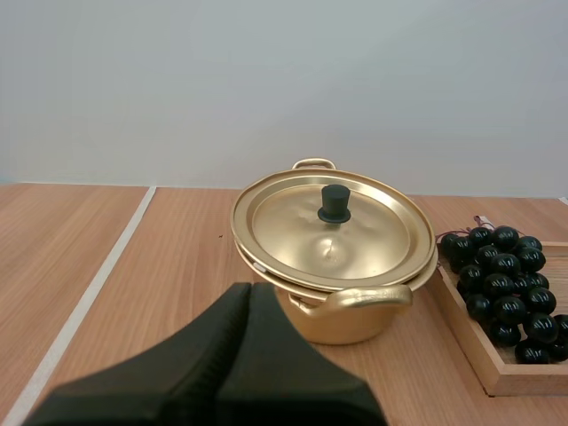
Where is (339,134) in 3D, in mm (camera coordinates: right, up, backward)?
(67, 97, -456)

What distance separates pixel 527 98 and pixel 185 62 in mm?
432

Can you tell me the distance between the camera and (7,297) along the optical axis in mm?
294

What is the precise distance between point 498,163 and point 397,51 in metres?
0.226

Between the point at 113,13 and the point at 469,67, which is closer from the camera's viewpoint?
the point at 113,13

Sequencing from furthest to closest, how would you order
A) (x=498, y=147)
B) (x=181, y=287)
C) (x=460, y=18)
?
1. (x=498, y=147)
2. (x=460, y=18)
3. (x=181, y=287)

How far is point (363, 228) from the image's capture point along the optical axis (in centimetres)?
28.4

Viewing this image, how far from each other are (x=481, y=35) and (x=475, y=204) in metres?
0.222

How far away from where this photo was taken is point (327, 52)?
1.326ft

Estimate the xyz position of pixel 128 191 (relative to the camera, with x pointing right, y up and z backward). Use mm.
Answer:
(-217, 23, -467)

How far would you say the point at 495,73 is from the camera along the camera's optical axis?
426 millimetres

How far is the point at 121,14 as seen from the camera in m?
0.372

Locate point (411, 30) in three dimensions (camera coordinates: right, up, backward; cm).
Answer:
(14.2, 20.5, -39.6)

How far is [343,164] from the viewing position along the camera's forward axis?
47.9cm

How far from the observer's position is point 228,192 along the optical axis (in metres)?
0.482

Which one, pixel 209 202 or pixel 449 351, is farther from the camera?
pixel 209 202

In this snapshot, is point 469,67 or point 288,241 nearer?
point 288,241

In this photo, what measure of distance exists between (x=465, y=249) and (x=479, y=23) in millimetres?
268

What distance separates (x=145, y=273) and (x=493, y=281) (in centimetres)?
30.3

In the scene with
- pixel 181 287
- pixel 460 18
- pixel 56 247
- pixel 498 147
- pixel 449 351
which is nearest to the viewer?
pixel 449 351

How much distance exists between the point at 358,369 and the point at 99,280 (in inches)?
9.51

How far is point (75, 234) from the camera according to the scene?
378mm

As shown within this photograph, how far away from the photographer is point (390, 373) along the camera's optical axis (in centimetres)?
25.4
